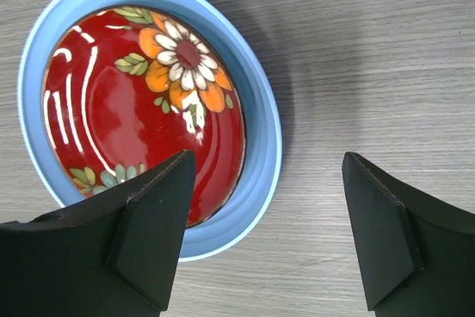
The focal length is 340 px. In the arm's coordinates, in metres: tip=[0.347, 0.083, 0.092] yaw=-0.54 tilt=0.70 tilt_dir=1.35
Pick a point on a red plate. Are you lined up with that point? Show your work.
Red plate: pixel (138, 91)
Where the gripper would land if lowered straight down: (299, 121)
Gap right in the picture ≈ -0.109 m
Gap up in the picture ≈ 0.017 m
Picture right, in the arm's axes = (cos(yaw), sin(yaw)) = (cos(-0.54), sin(-0.54)) = (0.858, -0.514)
Picture up, in the arm's axes = (-sin(yaw), cos(yaw)) = (0.514, 0.858)
Move = gap right · picture right + gap up · picture up = -0.109 · (0.858, -0.514) + 0.017 · (0.514, 0.858) = (-0.085, 0.071) m
New position = tip + move = (0.347, 0.083) + (-0.085, 0.071) = (0.262, 0.154) m
Length of the move = √((-0.085)² + 0.071²) = 0.111 m
Lined up (within 0.02 m)? 0.111 ≥ 0.02, so no
